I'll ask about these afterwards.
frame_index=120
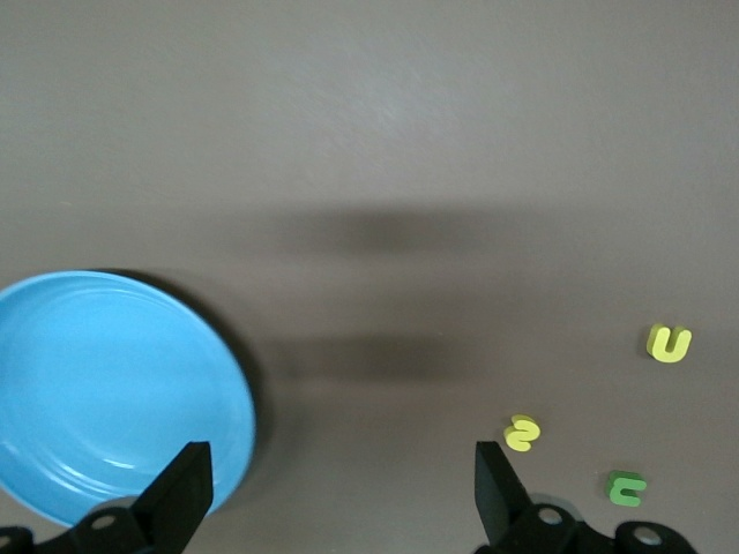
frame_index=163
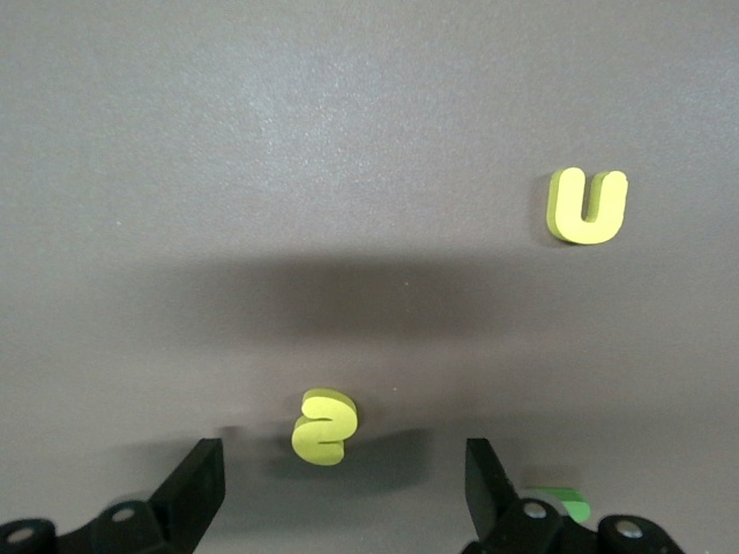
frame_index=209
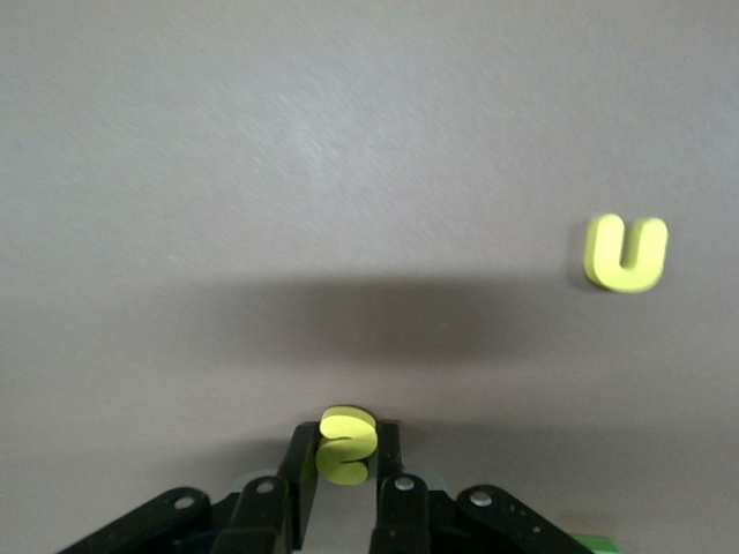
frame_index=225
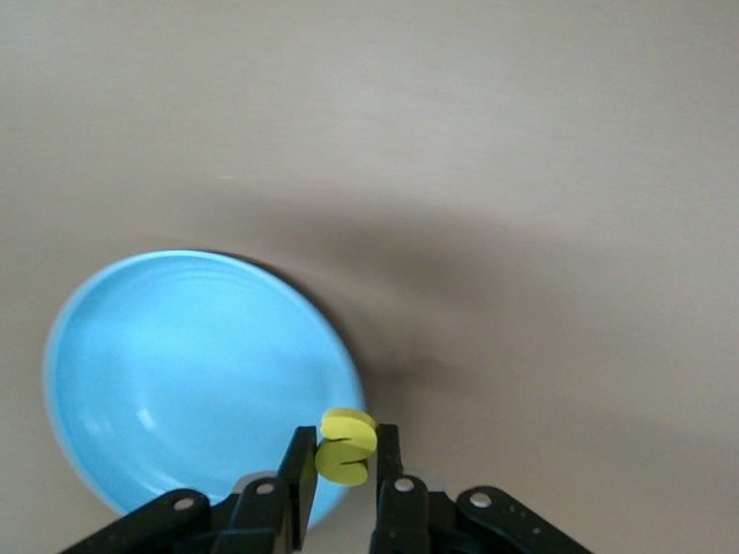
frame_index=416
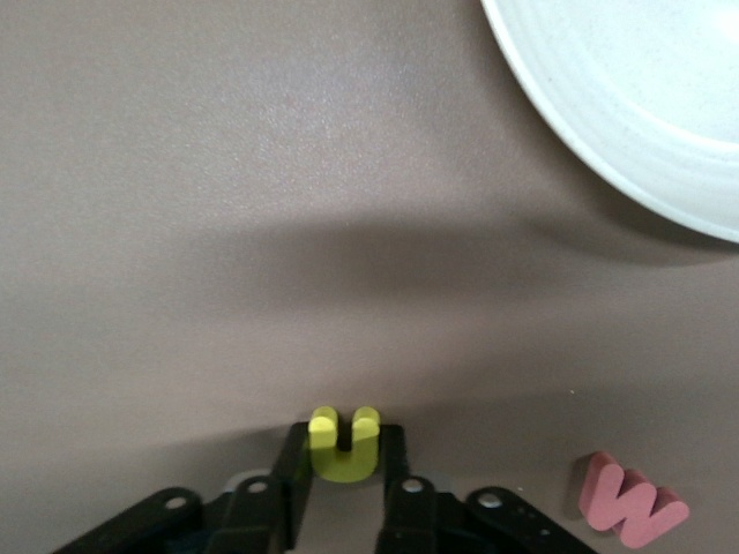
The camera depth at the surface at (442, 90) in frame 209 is 6 inches.
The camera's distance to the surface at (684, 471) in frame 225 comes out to 11 inches.
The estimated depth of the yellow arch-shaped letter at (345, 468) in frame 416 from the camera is 6 inches.
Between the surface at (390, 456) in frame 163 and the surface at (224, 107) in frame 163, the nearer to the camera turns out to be the surface at (224, 107) in frame 163.
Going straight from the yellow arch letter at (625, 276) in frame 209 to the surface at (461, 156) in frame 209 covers 3 inches.
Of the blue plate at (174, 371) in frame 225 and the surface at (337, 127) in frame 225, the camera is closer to the surface at (337, 127) in frame 225.
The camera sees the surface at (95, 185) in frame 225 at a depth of 11 inches.
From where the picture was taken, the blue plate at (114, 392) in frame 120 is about 12 inches away.
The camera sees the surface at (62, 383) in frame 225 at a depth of 11 inches.
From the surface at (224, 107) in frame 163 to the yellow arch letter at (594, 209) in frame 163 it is 5 inches.
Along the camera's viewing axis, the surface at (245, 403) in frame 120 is 11 inches out.
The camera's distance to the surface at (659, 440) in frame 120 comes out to 13 inches.
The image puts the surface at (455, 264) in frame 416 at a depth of 6 inches.
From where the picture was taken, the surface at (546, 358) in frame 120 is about 12 inches away.
